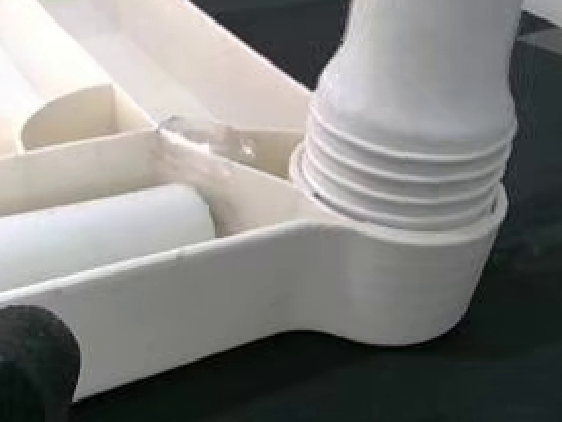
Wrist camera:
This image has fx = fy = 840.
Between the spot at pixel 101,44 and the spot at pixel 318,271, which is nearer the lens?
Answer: The spot at pixel 318,271
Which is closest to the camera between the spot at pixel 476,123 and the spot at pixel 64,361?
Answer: The spot at pixel 64,361
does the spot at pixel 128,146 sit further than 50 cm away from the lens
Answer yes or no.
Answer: No
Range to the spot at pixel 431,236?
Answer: 19.5 cm
